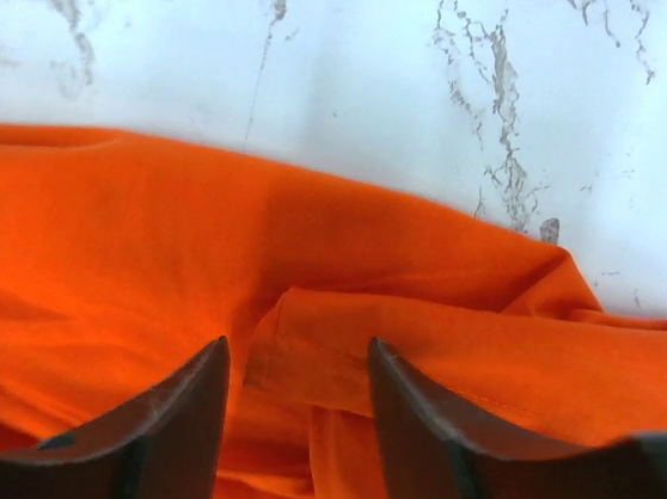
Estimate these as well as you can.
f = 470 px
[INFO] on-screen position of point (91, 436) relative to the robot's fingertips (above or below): below
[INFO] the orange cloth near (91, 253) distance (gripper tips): 7.2 centimeters
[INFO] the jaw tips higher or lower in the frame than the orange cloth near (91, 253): lower
